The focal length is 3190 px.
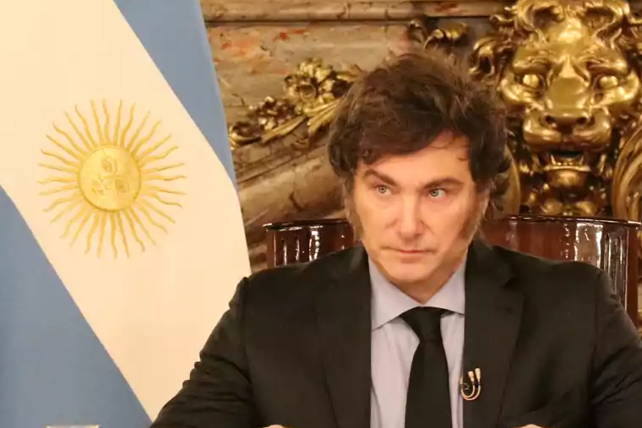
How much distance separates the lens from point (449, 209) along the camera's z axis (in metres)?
4.58

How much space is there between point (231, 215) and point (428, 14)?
1688mm

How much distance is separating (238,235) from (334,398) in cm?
216

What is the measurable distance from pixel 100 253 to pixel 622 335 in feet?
6.99

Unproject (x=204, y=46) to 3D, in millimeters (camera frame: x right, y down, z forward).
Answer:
(-247, -354, 6743)

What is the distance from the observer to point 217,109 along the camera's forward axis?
21.9 feet

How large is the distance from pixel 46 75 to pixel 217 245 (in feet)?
1.64

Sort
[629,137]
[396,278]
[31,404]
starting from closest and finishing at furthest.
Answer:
[396,278]
[31,404]
[629,137]

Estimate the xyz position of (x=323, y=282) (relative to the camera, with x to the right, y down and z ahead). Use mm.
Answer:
(4, 103, 4794)

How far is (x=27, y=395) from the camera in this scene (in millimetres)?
6538

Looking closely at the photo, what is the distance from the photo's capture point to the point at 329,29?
832 cm

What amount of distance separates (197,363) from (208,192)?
1.96m

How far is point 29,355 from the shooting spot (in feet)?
21.5

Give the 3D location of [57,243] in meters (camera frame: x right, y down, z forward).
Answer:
(-0.54, 0.06, 6.58)

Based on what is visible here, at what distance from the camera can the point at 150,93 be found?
6.65 metres

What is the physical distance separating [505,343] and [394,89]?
0.40m

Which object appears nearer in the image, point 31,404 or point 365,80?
point 365,80

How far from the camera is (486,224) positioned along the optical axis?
509 centimetres

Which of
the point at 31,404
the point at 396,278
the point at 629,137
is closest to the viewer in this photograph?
the point at 396,278

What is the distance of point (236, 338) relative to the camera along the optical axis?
470 centimetres

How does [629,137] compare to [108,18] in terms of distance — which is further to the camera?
[629,137]

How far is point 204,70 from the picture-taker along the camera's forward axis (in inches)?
264
